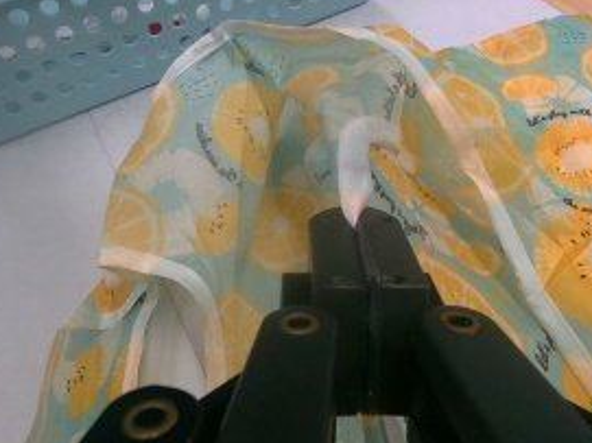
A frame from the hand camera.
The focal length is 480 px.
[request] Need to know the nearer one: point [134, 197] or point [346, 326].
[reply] Point [346, 326] is in front.
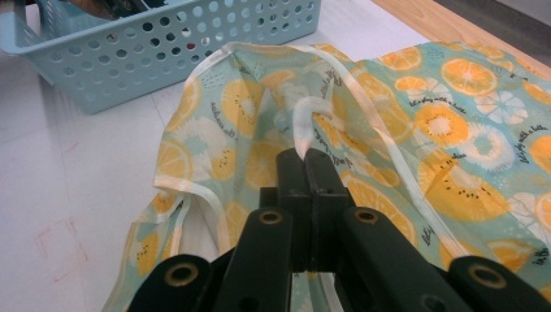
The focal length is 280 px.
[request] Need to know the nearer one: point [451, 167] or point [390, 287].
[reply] Point [390, 287] is in front.
